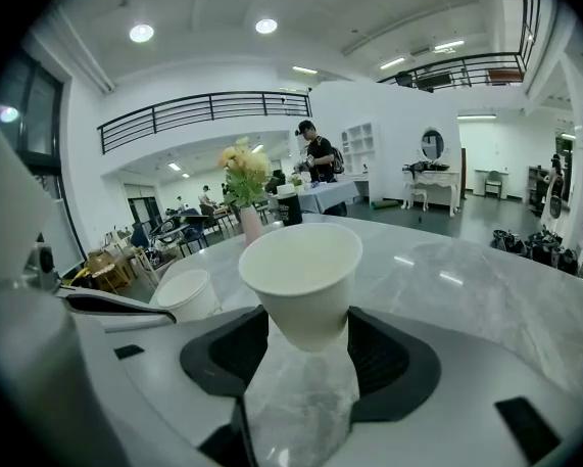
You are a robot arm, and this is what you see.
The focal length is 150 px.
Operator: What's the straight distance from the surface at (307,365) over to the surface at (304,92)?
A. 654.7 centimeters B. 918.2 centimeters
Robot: A.
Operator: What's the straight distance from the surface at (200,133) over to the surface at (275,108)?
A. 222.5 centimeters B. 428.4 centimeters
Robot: A.
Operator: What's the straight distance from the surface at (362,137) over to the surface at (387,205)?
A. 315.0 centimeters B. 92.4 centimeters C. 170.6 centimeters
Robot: C.
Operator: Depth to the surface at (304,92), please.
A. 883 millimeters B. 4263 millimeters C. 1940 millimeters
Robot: B.
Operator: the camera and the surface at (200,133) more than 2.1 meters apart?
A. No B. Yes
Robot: B.
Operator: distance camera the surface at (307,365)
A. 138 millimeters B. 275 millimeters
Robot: A.
